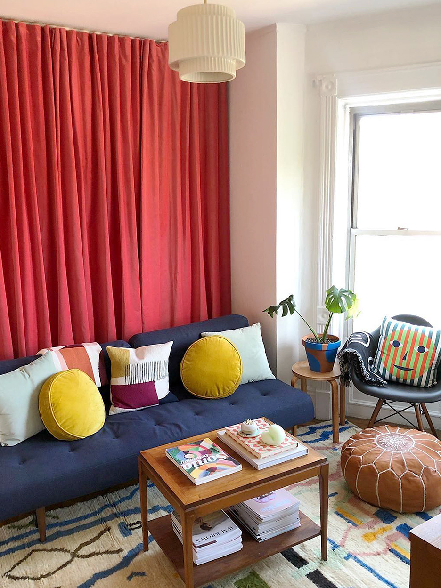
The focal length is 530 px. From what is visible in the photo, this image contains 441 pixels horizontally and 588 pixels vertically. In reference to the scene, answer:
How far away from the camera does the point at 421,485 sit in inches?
95.3

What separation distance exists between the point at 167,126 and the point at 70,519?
92.3 inches

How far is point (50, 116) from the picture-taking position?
2.94m

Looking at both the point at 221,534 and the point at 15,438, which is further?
the point at 15,438

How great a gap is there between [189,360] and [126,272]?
68 cm

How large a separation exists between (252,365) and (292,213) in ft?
3.34

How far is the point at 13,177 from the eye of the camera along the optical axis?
2855 mm

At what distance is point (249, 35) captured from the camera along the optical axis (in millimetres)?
3352

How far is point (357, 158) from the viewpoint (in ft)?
11.3

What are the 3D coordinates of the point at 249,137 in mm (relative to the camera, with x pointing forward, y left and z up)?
(3506, -189, 1040)

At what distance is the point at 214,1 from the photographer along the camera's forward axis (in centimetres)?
271

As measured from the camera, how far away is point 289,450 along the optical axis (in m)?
2.17

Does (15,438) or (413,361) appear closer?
(15,438)

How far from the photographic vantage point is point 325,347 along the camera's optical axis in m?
3.17

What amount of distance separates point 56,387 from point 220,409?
0.89 meters

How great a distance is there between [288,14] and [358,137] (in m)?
0.87

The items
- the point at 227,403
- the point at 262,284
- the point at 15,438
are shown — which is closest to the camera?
the point at 15,438

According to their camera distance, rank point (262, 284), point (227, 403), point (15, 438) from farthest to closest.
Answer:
point (262, 284) → point (227, 403) → point (15, 438)

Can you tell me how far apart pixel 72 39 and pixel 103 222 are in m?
1.03

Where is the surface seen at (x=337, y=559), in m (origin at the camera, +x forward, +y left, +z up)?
(2.24, -0.49, -1.13)

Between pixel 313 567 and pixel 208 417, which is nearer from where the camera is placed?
pixel 313 567

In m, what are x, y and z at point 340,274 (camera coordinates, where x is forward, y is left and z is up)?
(3.55, -0.81, 0.13)

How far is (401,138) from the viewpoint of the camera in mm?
3307
